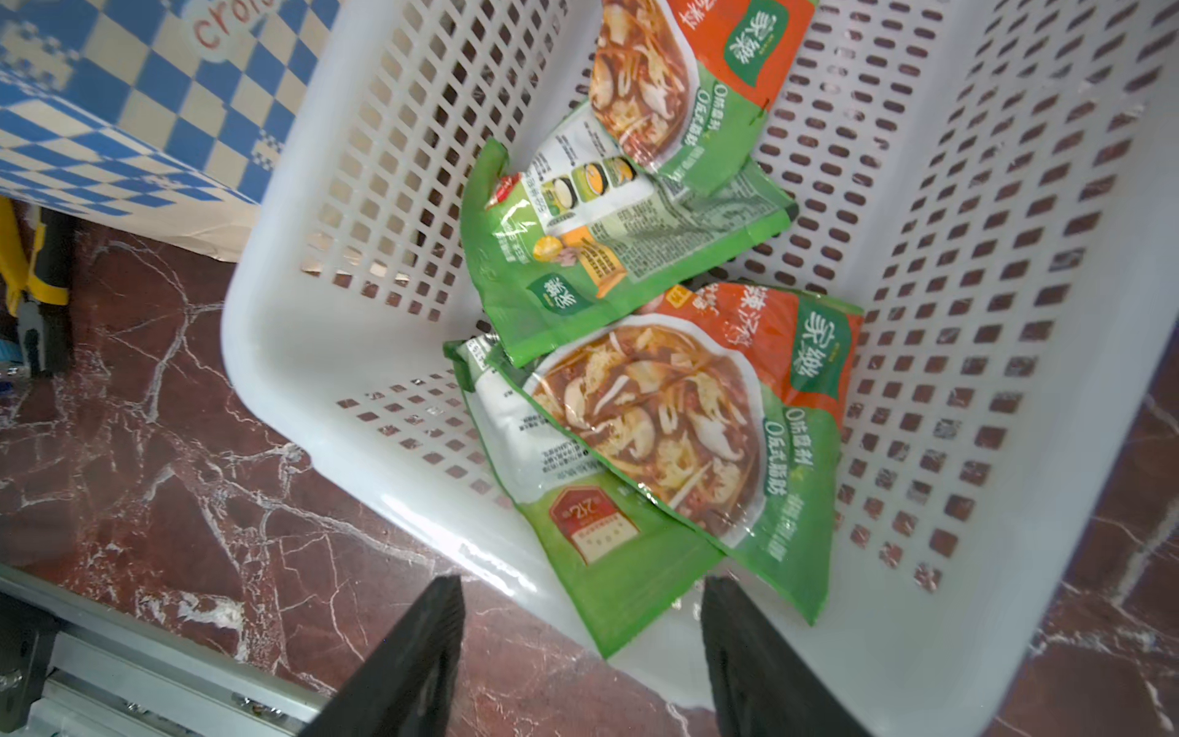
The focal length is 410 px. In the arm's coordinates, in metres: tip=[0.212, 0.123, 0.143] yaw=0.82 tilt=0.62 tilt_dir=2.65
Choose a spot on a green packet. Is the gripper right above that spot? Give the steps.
Green packet: pixel (628, 559)
Spot straight below the gripper: (603, 550)
Offset right in the picture: about 0.008 m
Offset up in the picture: about -0.002 m
Picture right, in the arm's axes = (cos(yaw), sin(yaw)) = (cos(0.82), sin(0.82)) = (0.682, 0.731)
Picture up, in the arm's axes = (-sin(yaw), cos(yaw)) = (-0.731, 0.682)
Move = offset right * picture right + offset up * picture up = 0.008 * (0.682, 0.731) + (-0.002) * (-0.731, 0.682) = (0.007, 0.004) m
Goal = tip + move = (0.212, 0.123) + (0.007, 0.004) = (0.219, 0.127) m
Distance to move = sqrt(0.007^2 + 0.004^2) = 0.008 m
Lined up (within 0.02 m)? 0.008 < 0.02, so yes
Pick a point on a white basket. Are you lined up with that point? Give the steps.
White basket: pixel (968, 144)
Spot straight below the gripper: (603, 550)
Offset right in the picture: about 0.150 m
Offset up in the picture: about 0.148 m
Picture right, in the arm's axes = (cos(yaw), sin(yaw)) = (cos(0.82), sin(0.82)) = (0.682, 0.731)
Picture up, in the arm's axes = (-sin(yaw), cos(yaw)) = (-0.731, 0.682)
Move = offset right * picture right + offset up * picture up = 0.150 * (0.682, 0.731) + 0.148 * (-0.731, 0.682) = (-0.006, 0.211) m
Goal = tip + move = (0.212, 0.123) + (-0.006, 0.211) = (0.206, 0.334) m
Distance to move = sqrt((-0.006)^2 + 0.211^2) = 0.211 m
Lined up (within 0.02 m)? 0.211 >= 0.02, so no
